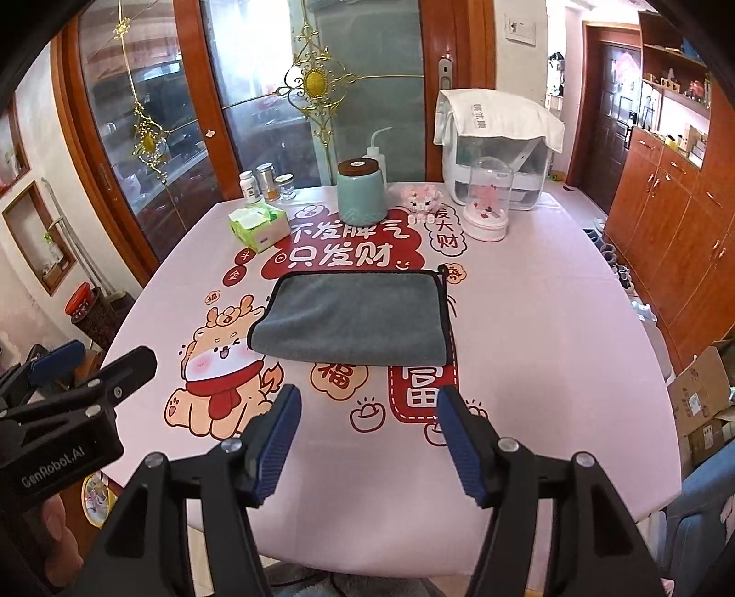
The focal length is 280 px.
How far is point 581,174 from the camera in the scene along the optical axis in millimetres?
2156

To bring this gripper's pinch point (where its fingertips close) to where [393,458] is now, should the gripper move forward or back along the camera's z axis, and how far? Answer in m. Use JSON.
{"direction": "forward", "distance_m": 0.172}

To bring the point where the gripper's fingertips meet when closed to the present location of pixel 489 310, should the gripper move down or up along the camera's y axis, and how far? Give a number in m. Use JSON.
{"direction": "up", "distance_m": 0.045}

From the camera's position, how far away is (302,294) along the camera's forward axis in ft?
1.560

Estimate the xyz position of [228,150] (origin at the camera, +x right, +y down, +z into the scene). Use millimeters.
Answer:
(-447, -528, 703)

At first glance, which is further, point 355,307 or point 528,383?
point 355,307

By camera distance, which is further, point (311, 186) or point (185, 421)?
point (311, 186)

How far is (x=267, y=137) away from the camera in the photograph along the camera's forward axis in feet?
2.295

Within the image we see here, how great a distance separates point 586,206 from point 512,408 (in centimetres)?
287.9

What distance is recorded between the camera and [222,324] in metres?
0.462

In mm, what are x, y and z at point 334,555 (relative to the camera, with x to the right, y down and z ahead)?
(-38, 267, 226)

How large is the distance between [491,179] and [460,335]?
0.325 m

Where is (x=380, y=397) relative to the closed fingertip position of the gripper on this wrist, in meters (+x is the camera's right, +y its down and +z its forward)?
(0.014, 0.070, 0.225)

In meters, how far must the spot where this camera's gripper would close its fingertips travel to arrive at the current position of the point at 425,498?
0.227

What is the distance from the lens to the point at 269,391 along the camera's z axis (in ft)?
1.214

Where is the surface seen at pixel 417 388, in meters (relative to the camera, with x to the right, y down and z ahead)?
(0.064, 0.095, 0.358)

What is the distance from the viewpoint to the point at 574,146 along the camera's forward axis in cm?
196.8

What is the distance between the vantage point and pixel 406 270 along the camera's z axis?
498mm

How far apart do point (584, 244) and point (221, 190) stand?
3.666 feet

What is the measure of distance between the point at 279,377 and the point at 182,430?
0.605 ft

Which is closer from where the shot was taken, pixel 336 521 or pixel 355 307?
pixel 336 521

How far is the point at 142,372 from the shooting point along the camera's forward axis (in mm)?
108

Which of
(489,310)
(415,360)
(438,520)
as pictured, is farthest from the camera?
(489,310)

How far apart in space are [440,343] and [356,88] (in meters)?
0.707

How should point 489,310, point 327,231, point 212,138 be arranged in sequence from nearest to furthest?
point 489,310
point 327,231
point 212,138

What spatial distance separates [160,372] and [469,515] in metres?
0.533

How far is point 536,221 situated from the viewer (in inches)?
23.49
